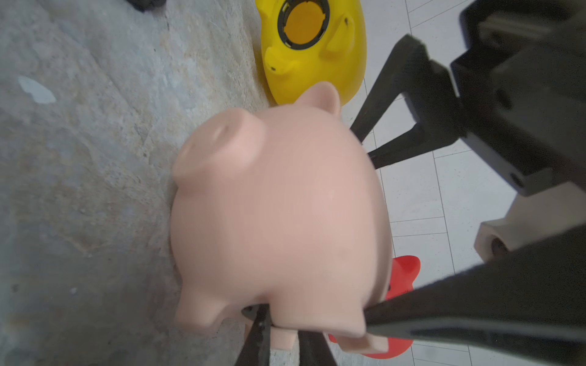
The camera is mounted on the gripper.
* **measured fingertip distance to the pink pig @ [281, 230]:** 4.9cm
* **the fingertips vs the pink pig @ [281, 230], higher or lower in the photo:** lower
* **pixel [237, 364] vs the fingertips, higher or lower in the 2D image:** lower
